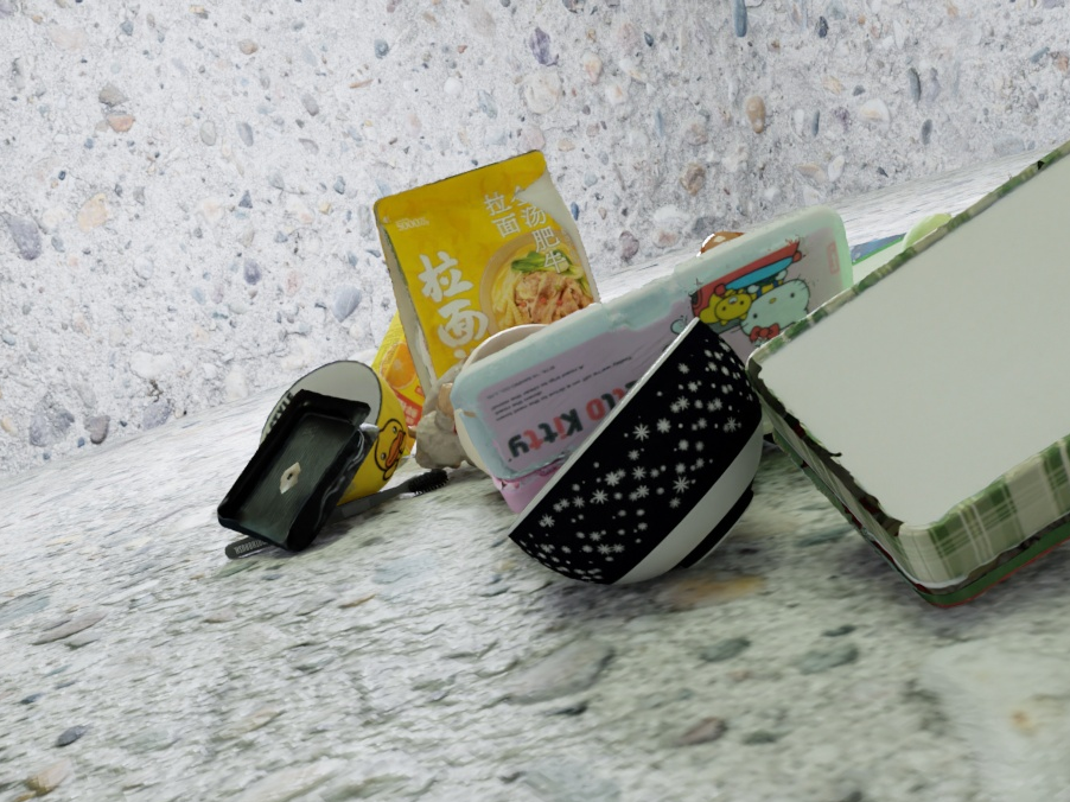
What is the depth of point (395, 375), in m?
0.96
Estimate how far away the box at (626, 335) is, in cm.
55.1
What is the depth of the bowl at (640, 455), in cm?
45.2
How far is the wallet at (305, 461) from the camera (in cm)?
75.9
